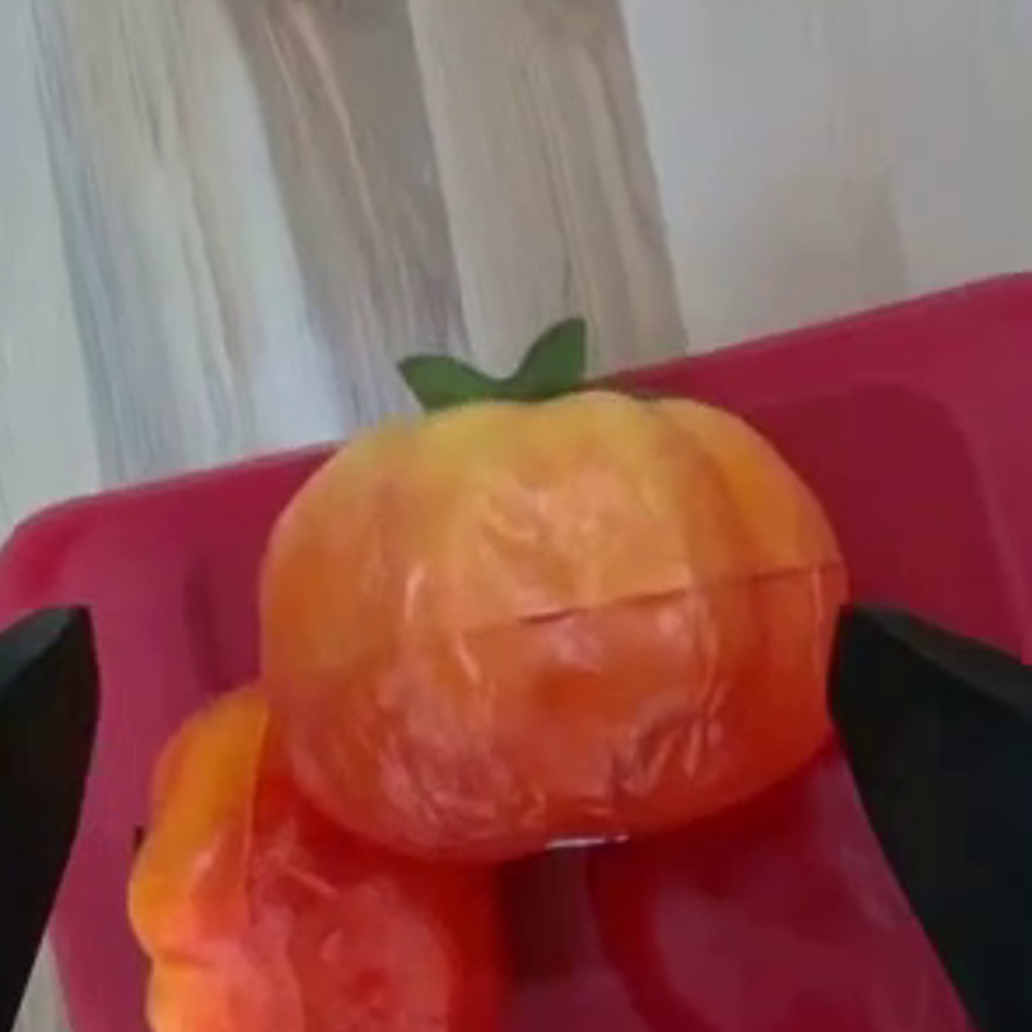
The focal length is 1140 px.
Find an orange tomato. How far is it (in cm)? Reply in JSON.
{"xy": [323, 942], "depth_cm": 16.9}
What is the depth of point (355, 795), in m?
0.14
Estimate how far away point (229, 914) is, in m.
0.17
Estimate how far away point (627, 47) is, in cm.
23.7
